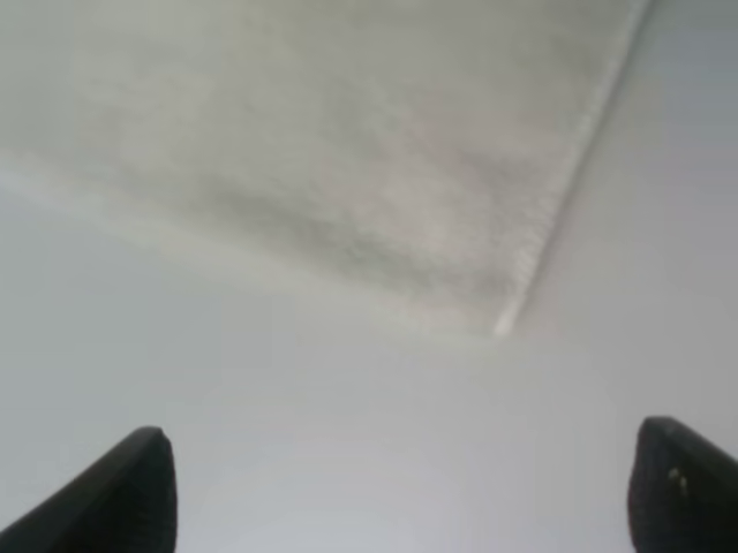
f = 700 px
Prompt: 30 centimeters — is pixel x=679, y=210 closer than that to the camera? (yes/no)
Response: Yes.

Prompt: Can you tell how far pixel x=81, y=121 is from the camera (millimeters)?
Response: ~258 millimeters.

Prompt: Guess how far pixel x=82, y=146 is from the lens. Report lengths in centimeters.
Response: ~25.8 centimeters.

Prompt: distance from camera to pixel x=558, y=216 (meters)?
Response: ~0.233 meters.

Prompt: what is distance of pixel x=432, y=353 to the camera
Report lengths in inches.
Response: ~9.6 inches.

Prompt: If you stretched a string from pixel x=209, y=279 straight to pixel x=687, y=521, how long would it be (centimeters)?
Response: ~18.6 centimeters.

